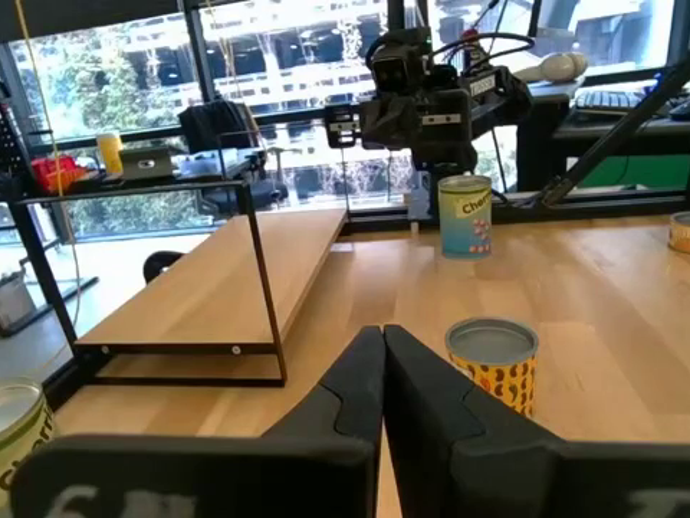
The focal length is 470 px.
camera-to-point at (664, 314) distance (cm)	44
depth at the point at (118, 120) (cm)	340
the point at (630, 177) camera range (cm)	101
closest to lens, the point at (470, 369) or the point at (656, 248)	point at (470, 369)
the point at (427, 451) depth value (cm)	7
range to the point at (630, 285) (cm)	50
